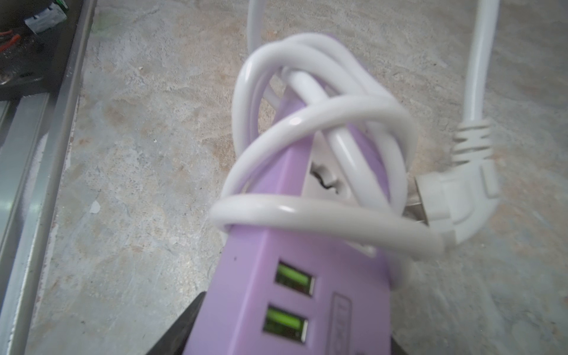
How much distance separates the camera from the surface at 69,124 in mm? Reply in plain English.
The depth is 157 mm.
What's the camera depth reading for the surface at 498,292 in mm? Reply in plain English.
It's roughly 99 mm from the lens.
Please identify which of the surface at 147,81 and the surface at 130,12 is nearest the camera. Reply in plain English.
The surface at 147,81 is nearer.
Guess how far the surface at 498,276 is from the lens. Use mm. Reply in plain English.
I'd say 102 mm.
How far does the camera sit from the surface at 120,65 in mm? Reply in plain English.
The camera is 190 mm from the surface at 120,65.
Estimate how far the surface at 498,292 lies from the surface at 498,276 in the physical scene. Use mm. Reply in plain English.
It's about 8 mm.
